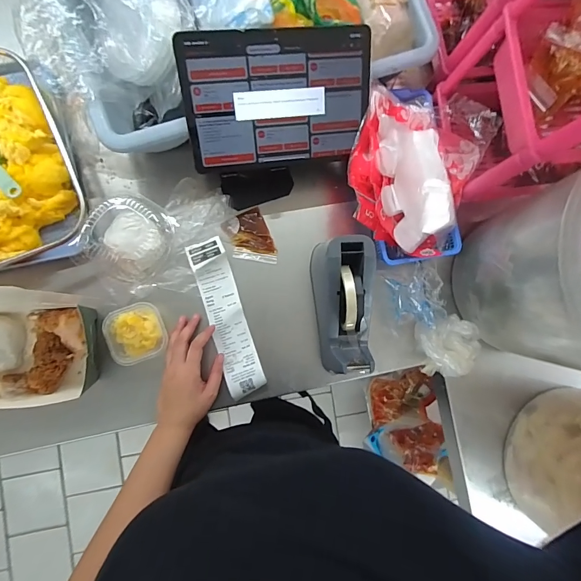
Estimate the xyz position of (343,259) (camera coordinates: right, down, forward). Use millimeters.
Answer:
(73, -42, 489)

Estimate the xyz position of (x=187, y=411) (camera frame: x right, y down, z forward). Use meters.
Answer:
(-0.146, 0.170, 0.506)

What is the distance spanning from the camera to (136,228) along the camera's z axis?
0.514 meters

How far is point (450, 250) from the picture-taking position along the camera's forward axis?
21.98 inches

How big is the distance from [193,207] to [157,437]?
341 mm

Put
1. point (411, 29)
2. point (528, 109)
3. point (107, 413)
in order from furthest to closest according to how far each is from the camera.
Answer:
point (107, 413)
point (411, 29)
point (528, 109)

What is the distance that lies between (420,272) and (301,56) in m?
0.338

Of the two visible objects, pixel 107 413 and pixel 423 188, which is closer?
pixel 423 188

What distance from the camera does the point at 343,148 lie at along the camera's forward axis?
0.523 metres

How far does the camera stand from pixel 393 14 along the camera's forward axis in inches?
20.18

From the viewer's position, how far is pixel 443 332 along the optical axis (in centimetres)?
55.2

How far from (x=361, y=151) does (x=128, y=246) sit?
0.358 m

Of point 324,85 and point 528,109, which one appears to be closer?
point 528,109

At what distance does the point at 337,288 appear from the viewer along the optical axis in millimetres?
501

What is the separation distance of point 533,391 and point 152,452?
634 millimetres

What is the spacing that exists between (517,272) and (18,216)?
668mm

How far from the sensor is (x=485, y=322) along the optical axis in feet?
1.765

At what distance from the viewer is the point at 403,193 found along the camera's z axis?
1.770 feet

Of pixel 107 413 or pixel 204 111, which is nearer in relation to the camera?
pixel 204 111

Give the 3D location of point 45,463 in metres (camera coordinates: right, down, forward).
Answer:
(-0.885, 0.625, 1.296)

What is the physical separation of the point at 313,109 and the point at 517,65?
0.798 feet

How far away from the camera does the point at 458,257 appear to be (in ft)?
1.939

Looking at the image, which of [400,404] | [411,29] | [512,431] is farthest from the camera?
[400,404]
